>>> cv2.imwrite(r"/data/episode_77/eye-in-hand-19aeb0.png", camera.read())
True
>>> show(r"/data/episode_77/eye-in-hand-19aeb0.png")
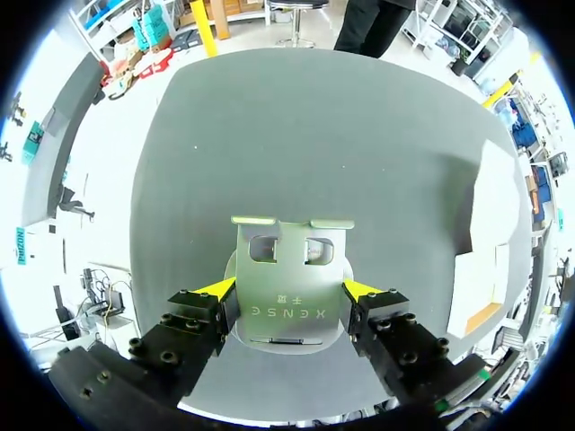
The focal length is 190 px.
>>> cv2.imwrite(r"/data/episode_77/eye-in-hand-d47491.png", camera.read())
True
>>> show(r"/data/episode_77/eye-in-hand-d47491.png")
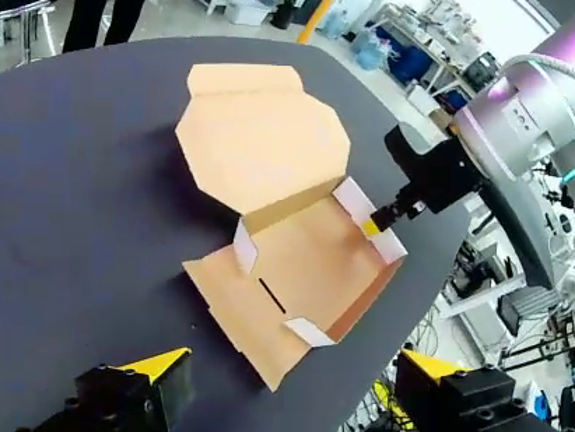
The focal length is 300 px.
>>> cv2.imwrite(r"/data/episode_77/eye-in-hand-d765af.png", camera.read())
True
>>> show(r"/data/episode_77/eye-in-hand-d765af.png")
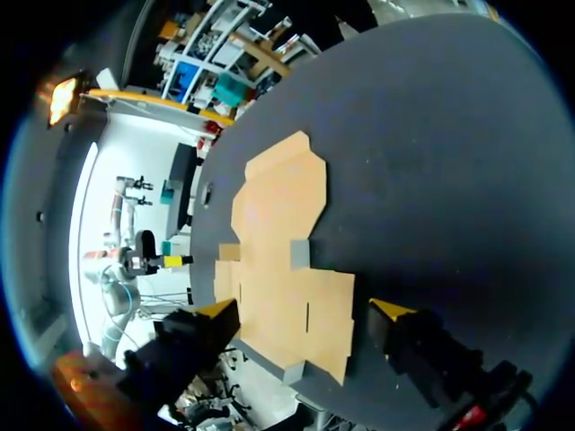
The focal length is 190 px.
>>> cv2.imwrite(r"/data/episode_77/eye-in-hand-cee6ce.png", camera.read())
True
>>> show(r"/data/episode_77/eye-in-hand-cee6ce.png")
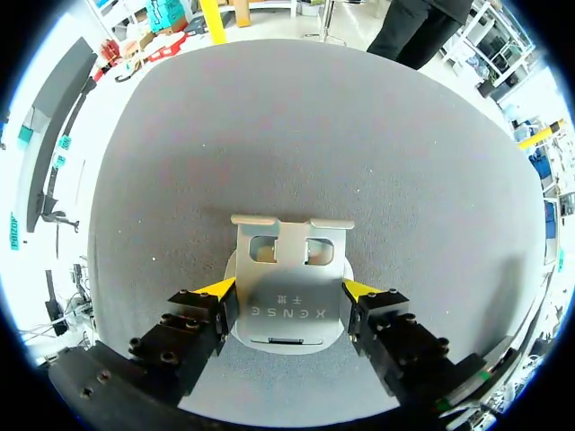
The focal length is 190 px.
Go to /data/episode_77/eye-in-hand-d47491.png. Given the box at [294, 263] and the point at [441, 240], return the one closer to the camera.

box at [294, 263]

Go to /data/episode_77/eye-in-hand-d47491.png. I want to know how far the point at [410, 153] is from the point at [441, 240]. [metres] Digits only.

0.303

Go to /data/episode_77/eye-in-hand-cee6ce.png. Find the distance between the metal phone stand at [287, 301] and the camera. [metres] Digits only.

0.096

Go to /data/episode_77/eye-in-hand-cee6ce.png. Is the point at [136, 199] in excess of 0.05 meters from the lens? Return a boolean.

True

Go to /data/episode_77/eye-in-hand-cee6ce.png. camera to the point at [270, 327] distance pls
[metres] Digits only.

0.094

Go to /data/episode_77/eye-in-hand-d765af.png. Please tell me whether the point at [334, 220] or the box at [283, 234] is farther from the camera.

box at [283, 234]

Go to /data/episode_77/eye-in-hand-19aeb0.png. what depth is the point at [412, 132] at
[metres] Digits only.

0.254

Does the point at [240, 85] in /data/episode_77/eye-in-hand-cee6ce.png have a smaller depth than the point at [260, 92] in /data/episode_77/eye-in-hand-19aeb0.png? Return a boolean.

True

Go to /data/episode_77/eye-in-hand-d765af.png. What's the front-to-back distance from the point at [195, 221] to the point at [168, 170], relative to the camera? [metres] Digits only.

1.820

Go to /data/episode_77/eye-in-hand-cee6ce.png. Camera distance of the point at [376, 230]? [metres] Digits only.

0.127

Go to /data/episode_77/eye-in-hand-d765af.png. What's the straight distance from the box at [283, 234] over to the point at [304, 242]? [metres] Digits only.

0.060

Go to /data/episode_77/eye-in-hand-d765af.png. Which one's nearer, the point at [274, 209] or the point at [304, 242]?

point at [304, 242]

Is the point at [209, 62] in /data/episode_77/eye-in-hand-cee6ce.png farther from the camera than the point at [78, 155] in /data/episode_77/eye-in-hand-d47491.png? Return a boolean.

False

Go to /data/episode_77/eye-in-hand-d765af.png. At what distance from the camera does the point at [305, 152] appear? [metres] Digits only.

0.280

